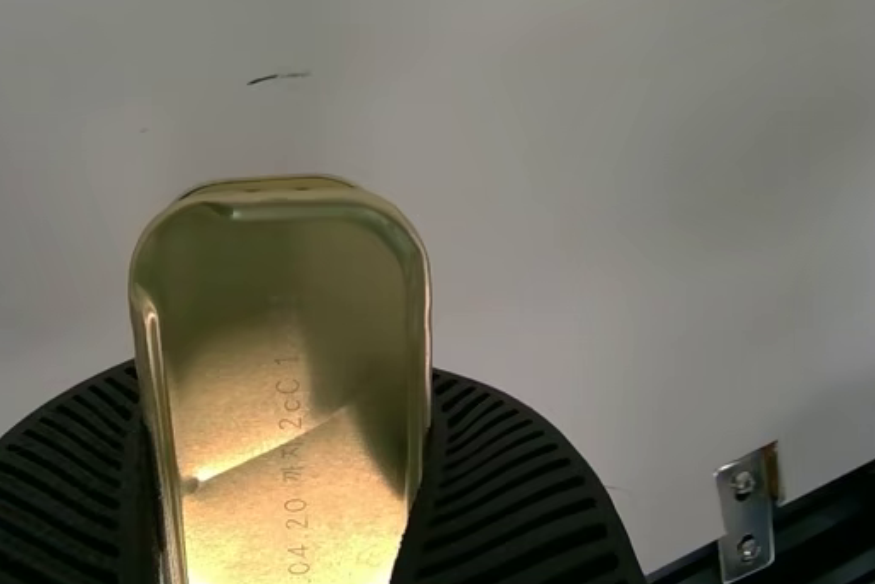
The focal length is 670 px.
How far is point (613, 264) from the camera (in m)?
0.30
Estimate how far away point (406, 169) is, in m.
0.27
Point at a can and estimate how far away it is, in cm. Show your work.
Pixel: (281, 446)
Opposite edges: (154, 442), (429, 419)
Apparent size = sqrt((429 - 154)^2 + (442 - 419)^2) = 276 px
Real size: about 4.5 cm
Distance from the camera = focal length * real size / apparent size = 670 * 4.5 / 276 = 10.9 cm
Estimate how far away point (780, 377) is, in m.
0.34
